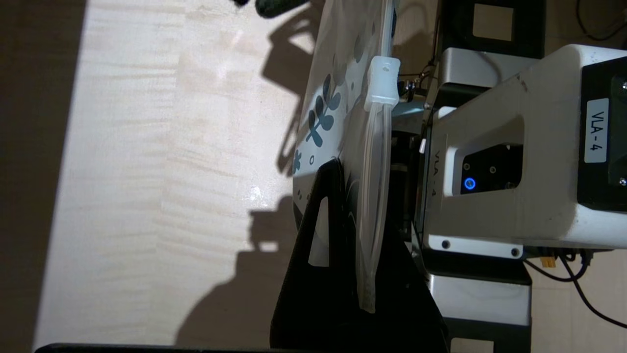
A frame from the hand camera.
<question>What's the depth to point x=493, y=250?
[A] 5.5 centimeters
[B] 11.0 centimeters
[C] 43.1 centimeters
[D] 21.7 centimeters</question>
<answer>C</answer>
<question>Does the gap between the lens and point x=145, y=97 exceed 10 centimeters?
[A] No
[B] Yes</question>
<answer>B</answer>
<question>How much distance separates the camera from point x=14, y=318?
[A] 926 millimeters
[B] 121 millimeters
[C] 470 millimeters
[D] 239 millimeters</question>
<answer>D</answer>
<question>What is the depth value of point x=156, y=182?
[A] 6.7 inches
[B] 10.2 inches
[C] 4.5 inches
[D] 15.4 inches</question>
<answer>B</answer>
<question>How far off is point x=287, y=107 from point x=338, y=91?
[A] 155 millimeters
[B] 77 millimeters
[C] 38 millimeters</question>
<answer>A</answer>
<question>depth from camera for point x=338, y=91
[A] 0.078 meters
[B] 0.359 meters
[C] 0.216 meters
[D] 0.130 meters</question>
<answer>D</answer>
